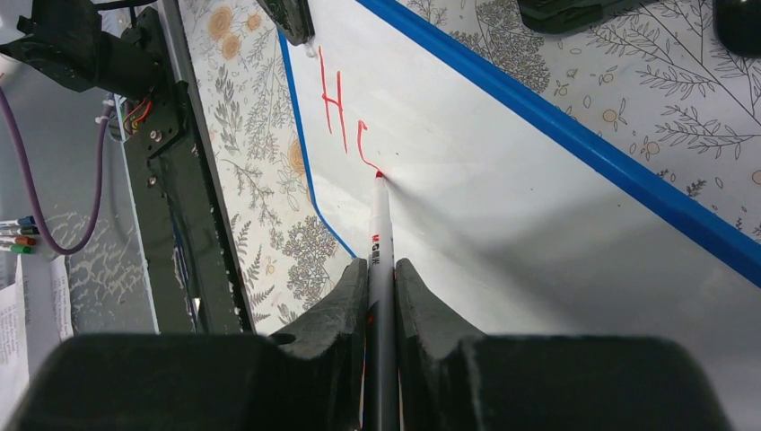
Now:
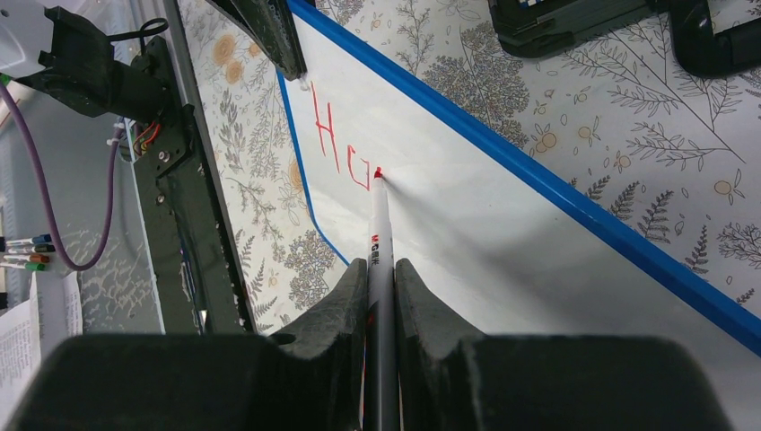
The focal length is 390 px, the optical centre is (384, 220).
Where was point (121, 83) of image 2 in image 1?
[109, 56]
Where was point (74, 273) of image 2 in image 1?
[61, 257]
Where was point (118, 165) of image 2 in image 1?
[108, 144]
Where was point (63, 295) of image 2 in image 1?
[50, 280]
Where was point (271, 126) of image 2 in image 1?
[270, 105]
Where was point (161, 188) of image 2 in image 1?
[152, 169]
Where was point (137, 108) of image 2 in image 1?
[127, 83]
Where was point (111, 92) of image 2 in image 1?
[99, 64]
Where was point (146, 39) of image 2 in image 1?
[137, 10]
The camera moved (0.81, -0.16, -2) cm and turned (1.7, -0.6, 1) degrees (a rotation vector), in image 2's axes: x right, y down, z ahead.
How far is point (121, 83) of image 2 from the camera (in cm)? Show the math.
In image 1: (109, 56)
Lens distortion: small
Without the rotation = (109, 56) rotated by (-1.7, 0.6, -1) degrees = (116, 75)
Parallax in y = 75 - 83 = -8 px, too small to triangulate
Estimated depth ≈ 44.9 cm
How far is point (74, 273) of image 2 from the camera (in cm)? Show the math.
In image 1: (61, 257)
Lens distortion: small
Without the rotation = (61, 257) rotated by (-1.7, 0.6, -1) degrees = (68, 274)
Parallax in x = 68 - 74 = -6 px, too small to triangulate
Estimated depth ≈ 56.8 cm
